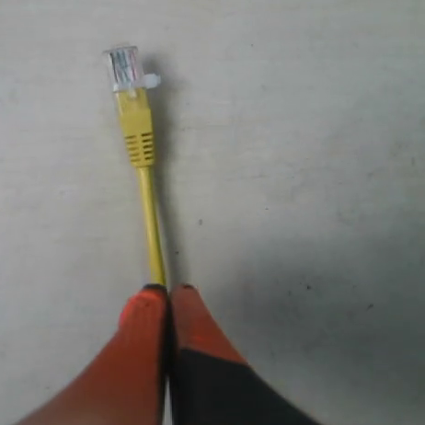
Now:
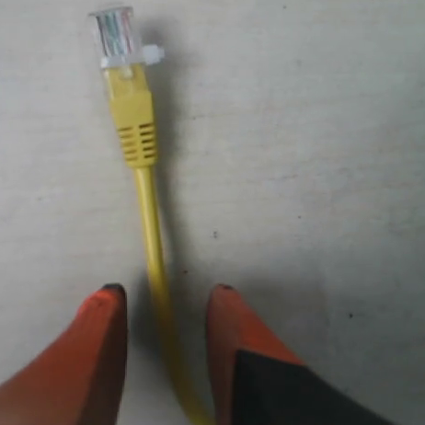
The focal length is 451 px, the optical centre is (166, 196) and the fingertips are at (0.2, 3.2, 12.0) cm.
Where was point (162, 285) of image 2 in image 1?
[158, 265]
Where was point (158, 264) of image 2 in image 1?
[156, 247]
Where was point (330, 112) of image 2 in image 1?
[288, 126]
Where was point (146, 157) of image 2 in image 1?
[146, 159]
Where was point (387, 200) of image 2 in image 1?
[334, 194]
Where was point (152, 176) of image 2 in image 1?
[151, 174]
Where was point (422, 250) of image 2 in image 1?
[364, 235]
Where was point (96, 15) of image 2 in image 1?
[109, 52]
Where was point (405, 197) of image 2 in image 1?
[348, 192]
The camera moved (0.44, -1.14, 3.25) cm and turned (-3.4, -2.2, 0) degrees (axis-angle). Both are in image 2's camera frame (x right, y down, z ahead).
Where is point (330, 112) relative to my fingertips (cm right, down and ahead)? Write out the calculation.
Match in image 1: (288, 126)
Lens distortion: small
With the camera's turn undone = (288, 126) rotated by (3.4, 2.2, 0) degrees = (308, 97)
Shift in x = 308 - 330 = -22 px
Pixels from centre = 308 - 166 = 142 px
Depth = (focal length * move right - pixels from centre * move ahead) / shift = (451 * 0.44 - 142 * 3.25) / (-22) = (198.44 - 461.5) / (-22) = -263.06 / (-22) = 12.0 cm
Right of the camera = (x - centre x) * depth / focal length = (330 - 166) * 12.0 / 451 = 4.4 cm
Down from the camera = (y - centre y) * depth / focal length = (112 - 196) * 12.0 / 451 = -2.2 cm
Offset = (right, down, depth) - fingertips = (4.4, -2.2, 12.0) - (0.2, 3.2, 12.0) = (4.2, -5.4, 0.0) cm
If I closed now, would that point be between the fingertips? no
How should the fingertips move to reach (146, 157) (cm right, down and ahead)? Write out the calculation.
Match in image 1: (146, 159)
Lens distortion: small
With the camera's turn undone = (146, 159) rotated by (3.4, 2.2, 0) degrees = (163, 132)
Shift in y = 132 - 157 = -25 px
Pixels from centre = 132 - 196 = -64 px
Depth = (focal length * move down - pixels from centre * move ahead) / shift = (451 * (-1.14) - (-64) * 3.25) / (-25) = (-514.14 - (-208)) / (-25) = -306.14 / (-25) = 12.2 cm
Right of the camera = (x - centre x) * depth / focal length = (146 - 166) * 12.2 / 451 = -0.5 cm
Down from the camera = (y - centre y) * depth / focal length = (157 - 196) * 12.2 / 451 = -1.1 cm
Offset = (right, down, depth) - fingertips = (-0.5, -1.1, 12.2) - (0.2, 3.2, 12.0) = (-0.7, -4.3, 0.2) cm
If I closed now, would that point be between the fingertips? no
